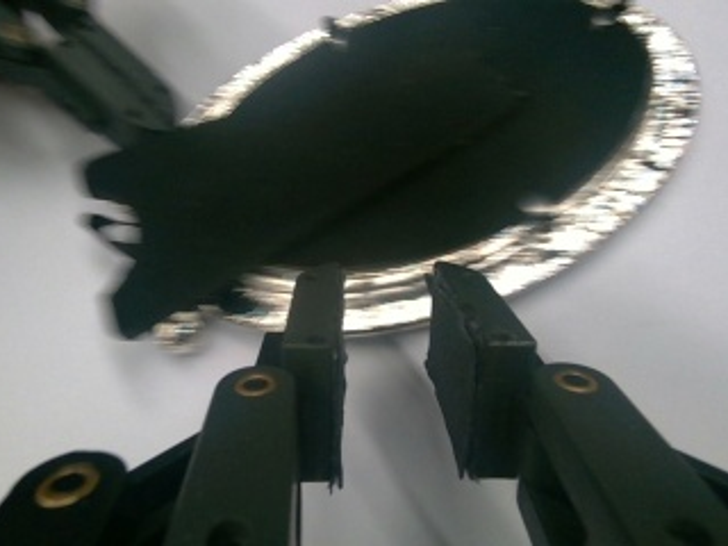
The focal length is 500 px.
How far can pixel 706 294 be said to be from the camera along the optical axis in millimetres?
126

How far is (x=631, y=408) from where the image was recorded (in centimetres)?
6.2

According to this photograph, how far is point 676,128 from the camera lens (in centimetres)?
15.2

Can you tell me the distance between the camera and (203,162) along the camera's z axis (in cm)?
15.5

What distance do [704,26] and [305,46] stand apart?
0.463 feet

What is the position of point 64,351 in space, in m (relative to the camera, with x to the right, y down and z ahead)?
(-0.084, 0.022, 0.135)

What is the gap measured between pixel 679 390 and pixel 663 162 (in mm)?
68

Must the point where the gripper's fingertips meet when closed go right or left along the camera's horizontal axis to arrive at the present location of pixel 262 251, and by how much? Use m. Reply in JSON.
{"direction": "left", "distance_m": 0.033}

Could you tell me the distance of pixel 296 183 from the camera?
0.498ft

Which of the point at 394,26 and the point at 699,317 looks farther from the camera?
the point at 394,26

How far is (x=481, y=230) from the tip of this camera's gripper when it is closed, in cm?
4.3

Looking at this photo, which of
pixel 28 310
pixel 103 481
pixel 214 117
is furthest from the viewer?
pixel 214 117

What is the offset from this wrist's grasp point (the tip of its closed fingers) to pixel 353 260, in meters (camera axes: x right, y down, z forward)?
(-0.007, -0.010, 0.023)

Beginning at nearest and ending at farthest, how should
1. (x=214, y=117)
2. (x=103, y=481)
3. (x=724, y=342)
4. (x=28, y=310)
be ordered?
(x=103, y=481), (x=724, y=342), (x=28, y=310), (x=214, y=117)

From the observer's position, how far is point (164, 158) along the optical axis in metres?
0.153

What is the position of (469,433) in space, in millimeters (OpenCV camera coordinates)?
(16, 24, 75)

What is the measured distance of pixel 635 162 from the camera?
0.146 meters

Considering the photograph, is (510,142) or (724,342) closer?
(724,342)

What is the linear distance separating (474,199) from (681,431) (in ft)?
0.250

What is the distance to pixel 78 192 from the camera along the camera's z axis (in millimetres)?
166

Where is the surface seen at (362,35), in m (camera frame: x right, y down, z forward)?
(-0.001, -0.091, 0.188)

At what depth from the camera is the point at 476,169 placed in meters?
0.151

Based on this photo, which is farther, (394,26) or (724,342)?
(394,26)

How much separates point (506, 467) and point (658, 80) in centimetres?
14.5

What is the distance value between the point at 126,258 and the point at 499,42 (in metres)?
0.146

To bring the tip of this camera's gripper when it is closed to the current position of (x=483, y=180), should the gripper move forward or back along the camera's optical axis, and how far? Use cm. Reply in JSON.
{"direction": "forward", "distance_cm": 3.6}

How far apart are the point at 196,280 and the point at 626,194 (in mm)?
123
